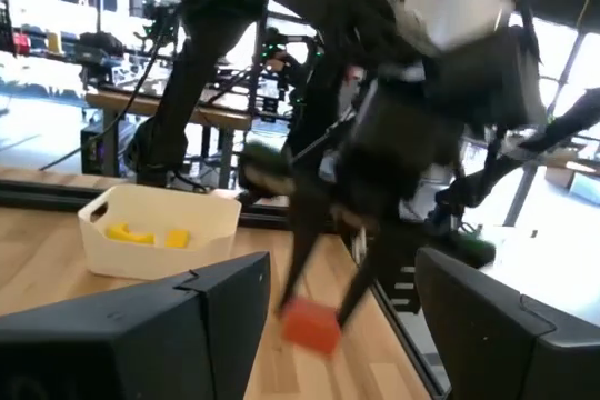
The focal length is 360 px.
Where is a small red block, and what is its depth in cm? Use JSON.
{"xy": [310, 326], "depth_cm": 20.2}
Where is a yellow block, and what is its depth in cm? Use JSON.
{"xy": [177, 238], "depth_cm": 56.5}
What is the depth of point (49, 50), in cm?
317.9
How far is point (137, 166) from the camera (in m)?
0.599
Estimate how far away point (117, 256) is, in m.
0.456
